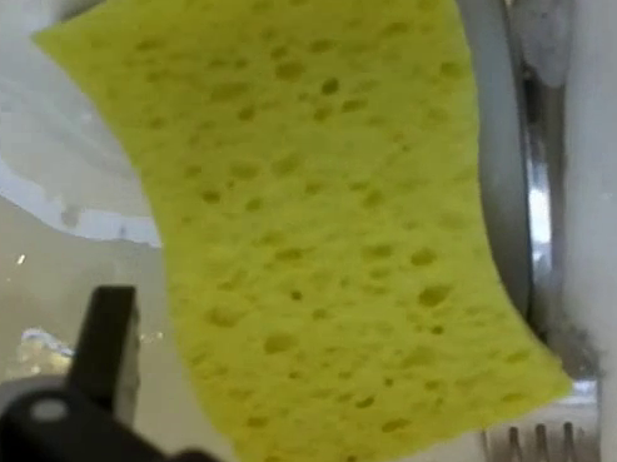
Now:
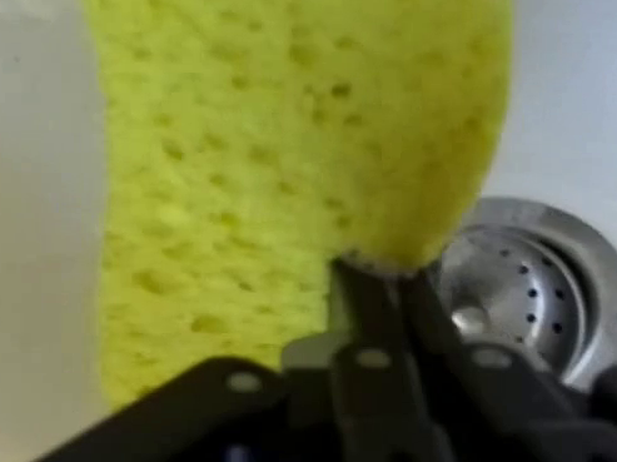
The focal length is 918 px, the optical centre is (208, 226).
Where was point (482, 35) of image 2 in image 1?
moved
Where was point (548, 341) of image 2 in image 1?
out of view
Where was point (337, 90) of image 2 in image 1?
moved
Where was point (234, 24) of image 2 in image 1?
moved
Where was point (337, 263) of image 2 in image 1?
moved
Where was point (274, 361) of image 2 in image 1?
moved
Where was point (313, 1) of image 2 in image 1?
moved
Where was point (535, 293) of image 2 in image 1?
out of view
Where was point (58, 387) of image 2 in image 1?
out of view
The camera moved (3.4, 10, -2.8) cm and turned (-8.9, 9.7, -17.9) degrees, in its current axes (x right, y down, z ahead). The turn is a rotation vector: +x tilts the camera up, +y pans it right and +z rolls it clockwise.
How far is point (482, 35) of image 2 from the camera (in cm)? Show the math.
Same point in image 1: it moved, so can't triangulate
Depth by eye ≈ 14.5 cm
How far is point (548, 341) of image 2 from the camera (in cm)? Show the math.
Same point in image 1: out of view, so can't triangulate
Depth by eye ≈ 33.1 cm
